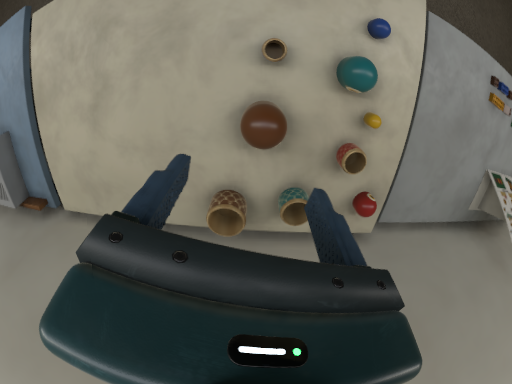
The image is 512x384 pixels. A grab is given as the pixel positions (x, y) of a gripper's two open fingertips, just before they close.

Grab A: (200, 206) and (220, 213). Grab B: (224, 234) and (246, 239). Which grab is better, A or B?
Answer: A

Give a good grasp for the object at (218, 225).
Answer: [[208, 202], [248, 212]]

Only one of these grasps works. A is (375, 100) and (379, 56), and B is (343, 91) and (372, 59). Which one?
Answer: B

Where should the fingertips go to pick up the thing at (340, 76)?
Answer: [[357, 51], [357, 97]]

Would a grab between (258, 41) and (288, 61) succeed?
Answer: Yes

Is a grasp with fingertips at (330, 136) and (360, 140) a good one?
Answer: No

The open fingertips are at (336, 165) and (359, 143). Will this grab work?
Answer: Yes

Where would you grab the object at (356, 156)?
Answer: [[336, 168], [362, 143]]

